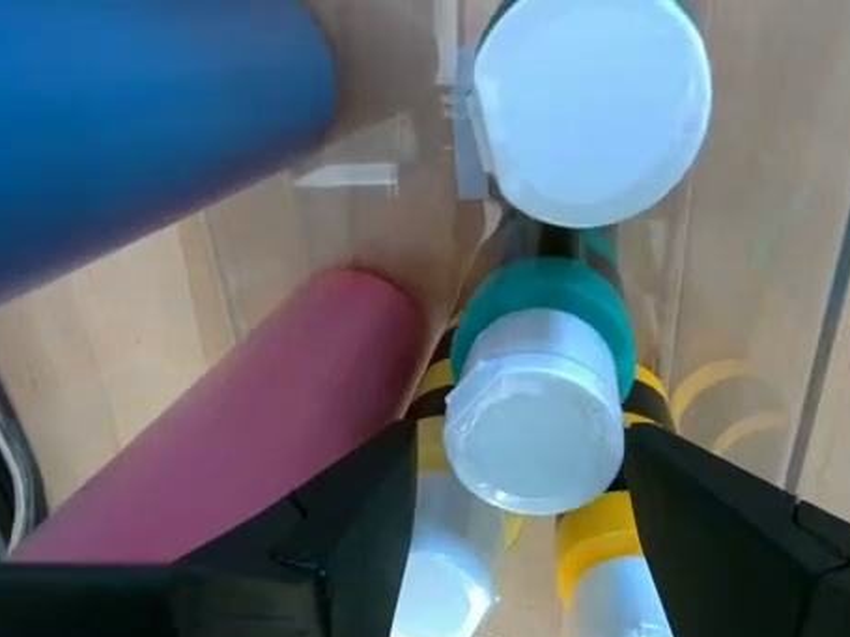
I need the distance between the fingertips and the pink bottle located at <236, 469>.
~5.1cm

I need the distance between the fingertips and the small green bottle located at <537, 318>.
~2.8cm

